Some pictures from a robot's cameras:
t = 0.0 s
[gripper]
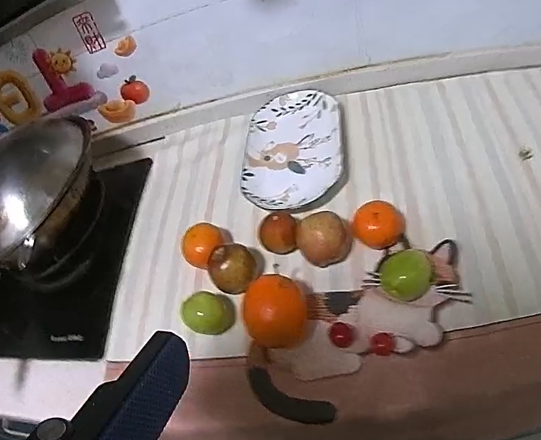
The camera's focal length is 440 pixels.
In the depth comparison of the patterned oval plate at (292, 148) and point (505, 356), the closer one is point (505, 356).
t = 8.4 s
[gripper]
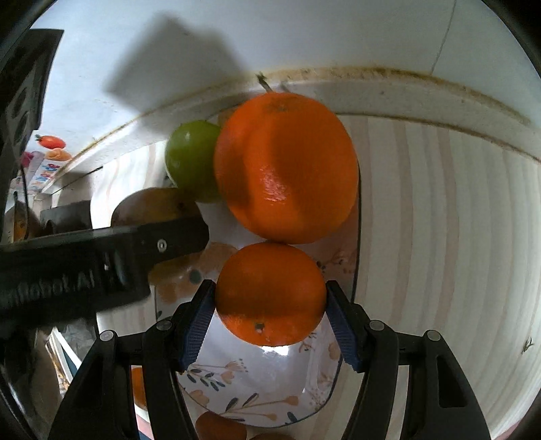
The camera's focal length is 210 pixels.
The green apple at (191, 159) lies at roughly 11.9 centimeters from the camera.
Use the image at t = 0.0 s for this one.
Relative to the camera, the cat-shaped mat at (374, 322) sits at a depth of 48.4 centimeters.
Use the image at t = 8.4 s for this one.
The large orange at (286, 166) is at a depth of 7.8 centimeters.
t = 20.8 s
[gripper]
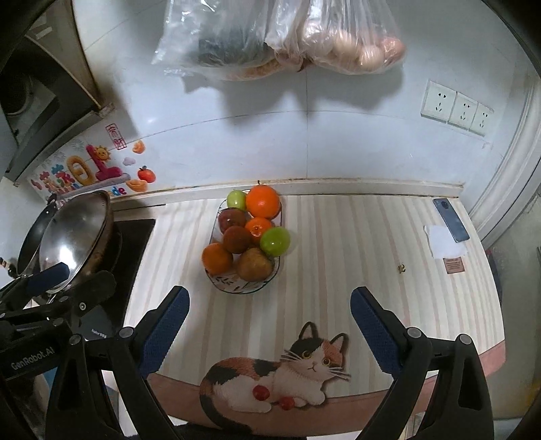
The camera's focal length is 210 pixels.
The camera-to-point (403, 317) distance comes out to 32.8 centimeters.
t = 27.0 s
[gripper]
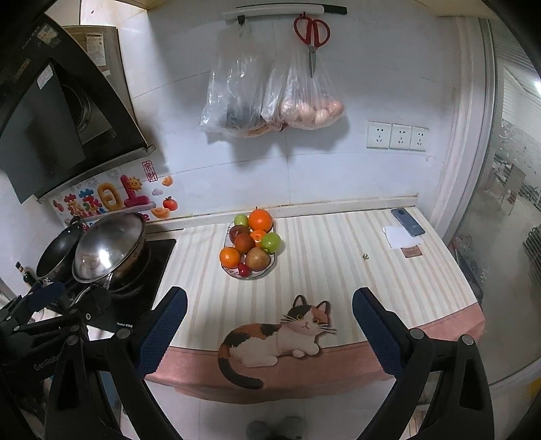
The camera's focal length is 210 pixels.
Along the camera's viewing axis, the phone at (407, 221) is 65.1 centimeters out.
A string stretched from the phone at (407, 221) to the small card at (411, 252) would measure 14.9 centimeters.
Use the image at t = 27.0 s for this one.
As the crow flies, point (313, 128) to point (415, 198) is 55.6 centimeters.
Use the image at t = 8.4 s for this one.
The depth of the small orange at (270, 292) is 9.3 centimeters.
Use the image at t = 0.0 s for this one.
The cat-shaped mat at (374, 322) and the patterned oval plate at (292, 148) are 33.3 centimeters apart.
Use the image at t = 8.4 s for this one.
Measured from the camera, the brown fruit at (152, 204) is 10.4 centimeters away.
